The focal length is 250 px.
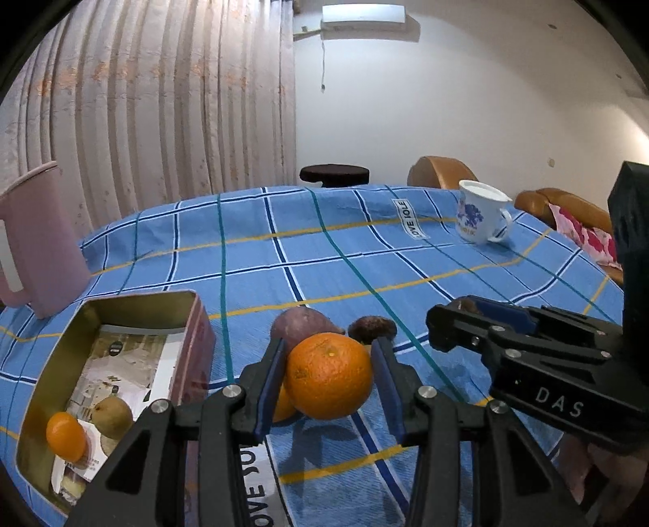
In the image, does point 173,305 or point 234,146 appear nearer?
point 173,305

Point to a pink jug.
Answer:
[33,238]

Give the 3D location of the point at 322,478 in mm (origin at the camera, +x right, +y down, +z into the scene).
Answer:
(-2, 115, 110)

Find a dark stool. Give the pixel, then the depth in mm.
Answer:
(335, 174), 1932 mm

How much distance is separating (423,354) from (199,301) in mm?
188

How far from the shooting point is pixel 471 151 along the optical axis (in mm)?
1984

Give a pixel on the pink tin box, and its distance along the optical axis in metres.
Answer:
(195,324), 0.161 metres

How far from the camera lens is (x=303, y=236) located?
36.8cm

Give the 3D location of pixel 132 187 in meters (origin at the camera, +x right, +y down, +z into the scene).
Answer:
(-0.893, -0.423, 0.831)

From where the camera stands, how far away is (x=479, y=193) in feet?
1.141

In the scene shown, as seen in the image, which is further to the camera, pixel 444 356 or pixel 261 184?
pixel 261 184

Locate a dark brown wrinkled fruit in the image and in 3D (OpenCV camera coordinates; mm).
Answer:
[371,326], at (33, 35, 179)

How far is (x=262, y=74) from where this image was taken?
1.477 metres

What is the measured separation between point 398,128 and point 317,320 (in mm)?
2553

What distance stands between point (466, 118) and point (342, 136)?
1.311 meters

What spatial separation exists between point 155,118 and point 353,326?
1.300 m

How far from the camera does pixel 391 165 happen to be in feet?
7.591

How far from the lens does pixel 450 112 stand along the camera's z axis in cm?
182.8

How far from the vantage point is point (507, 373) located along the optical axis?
0.215ft

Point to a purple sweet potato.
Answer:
(300, 326)

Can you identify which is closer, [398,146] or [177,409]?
[177,409]

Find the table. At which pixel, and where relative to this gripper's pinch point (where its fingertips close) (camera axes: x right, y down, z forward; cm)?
(365,251), offset (5.4, -7.4, 21.0)

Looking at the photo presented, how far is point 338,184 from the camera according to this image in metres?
2.029
